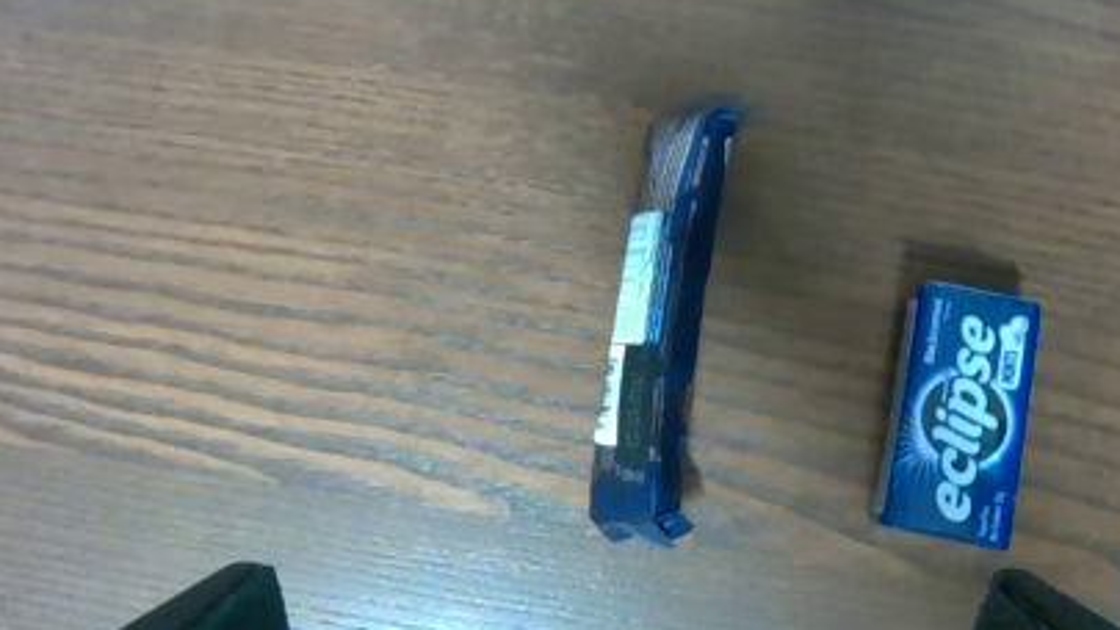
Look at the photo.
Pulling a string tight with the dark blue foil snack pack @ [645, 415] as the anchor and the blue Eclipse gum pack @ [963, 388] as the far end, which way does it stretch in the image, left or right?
right

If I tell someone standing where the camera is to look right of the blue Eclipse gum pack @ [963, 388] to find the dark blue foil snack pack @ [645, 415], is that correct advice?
no

